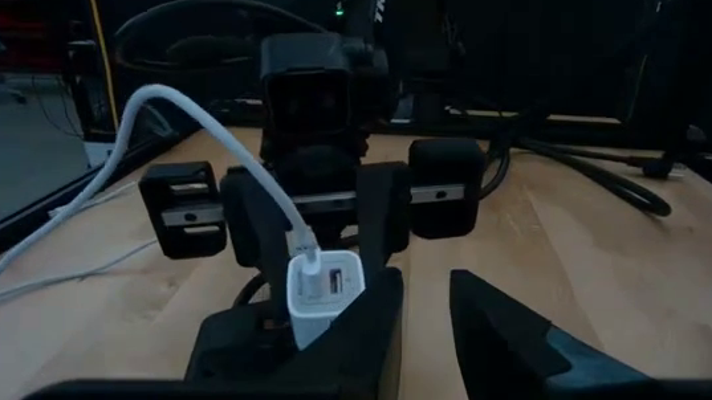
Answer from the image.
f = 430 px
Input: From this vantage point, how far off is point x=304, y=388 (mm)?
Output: 35 mm
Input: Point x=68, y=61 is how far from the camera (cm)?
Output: 233.9 cm
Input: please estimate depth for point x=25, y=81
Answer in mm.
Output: 3403 mm
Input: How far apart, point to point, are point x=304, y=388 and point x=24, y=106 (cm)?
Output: 443.2 cm
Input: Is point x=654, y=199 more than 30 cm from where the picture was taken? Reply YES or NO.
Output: YES
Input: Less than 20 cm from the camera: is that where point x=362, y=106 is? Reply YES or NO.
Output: NO
